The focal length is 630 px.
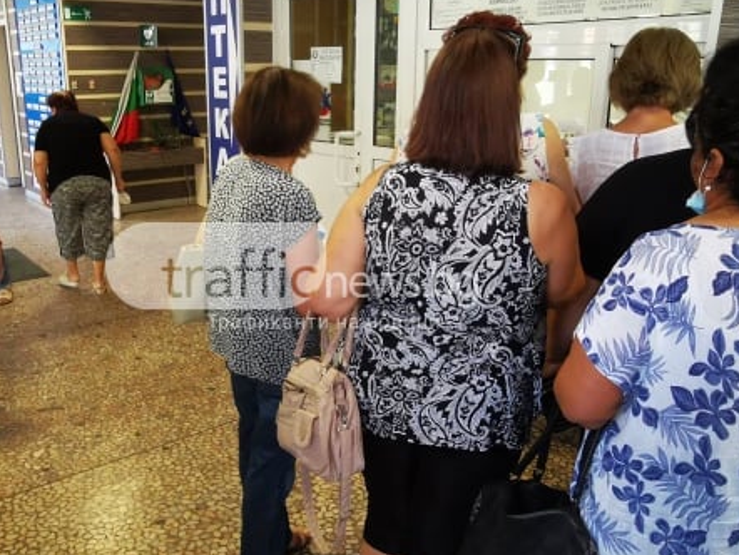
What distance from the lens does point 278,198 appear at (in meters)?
1.60

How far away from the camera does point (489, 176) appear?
4.18 ft

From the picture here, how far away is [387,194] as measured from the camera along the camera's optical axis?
1303 millimetres

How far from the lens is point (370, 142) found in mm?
3921

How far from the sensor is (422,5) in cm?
344

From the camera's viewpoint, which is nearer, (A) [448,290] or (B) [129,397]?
(A) [448,290]

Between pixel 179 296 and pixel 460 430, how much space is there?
4.24ft

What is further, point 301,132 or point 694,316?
point 301,132

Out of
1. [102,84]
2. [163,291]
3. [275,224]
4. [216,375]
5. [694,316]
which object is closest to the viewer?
[694,316]

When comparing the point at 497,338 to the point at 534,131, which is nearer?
the point at 497,338

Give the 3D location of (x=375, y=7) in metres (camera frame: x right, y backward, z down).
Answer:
(0.01, -3.71, -1.59)

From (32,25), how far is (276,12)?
418 centimetres

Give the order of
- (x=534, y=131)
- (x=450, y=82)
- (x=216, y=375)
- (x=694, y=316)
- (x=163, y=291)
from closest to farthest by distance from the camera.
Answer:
(x=694, y=316) < (x=450, y=82) < (x=534, y=131) < (x=216, y=375) < (x=163, y=291)

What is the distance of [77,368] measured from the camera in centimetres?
334

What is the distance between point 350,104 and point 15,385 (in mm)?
2560

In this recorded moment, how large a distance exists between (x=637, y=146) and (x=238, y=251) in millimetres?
1216

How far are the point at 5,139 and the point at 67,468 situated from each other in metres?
7.72

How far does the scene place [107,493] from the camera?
7.65ft

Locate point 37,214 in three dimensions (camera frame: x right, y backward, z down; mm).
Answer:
(-3892, -6857, -731)

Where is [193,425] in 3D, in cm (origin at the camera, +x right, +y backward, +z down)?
(-84, -285, 69)

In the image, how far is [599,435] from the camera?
1.23m

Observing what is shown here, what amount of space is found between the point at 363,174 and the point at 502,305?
281cm

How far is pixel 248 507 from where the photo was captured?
1821 millimetres
